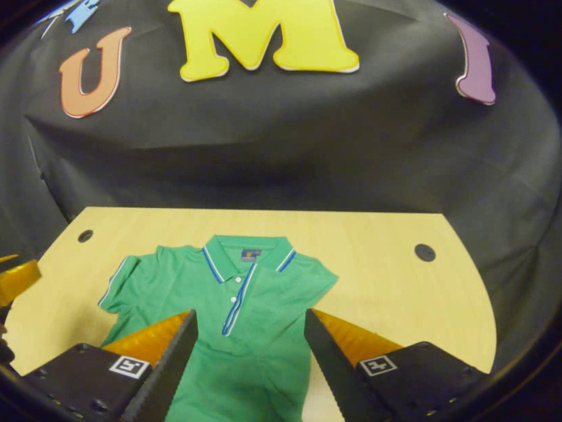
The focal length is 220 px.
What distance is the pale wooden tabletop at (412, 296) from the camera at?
Approx. 31.4 cm
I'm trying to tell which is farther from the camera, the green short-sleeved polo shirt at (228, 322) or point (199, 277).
Point (199, 277)
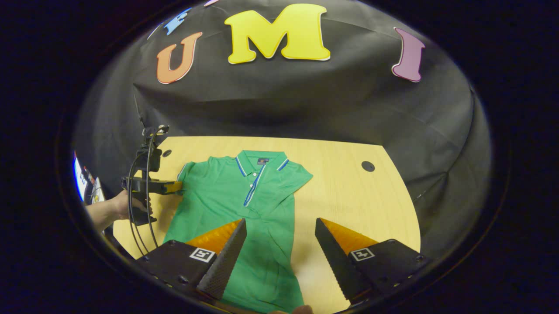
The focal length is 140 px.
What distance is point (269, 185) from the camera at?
Approx. 37.5 cm
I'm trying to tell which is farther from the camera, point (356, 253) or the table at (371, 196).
The table at (371, 196)
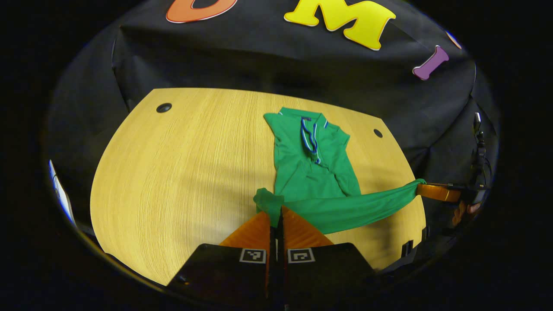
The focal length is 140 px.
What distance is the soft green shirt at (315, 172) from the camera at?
Approx. 29.6 cm
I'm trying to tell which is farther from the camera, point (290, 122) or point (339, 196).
Point (290, 122)
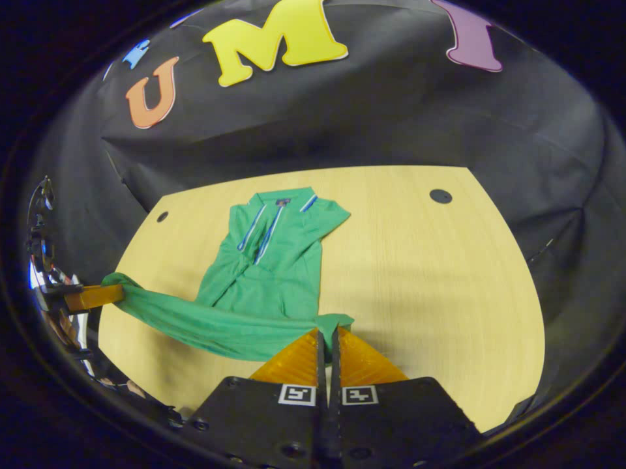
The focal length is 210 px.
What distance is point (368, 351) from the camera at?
Approx. 10.0 cm
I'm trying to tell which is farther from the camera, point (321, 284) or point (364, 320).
Point (321, 284)
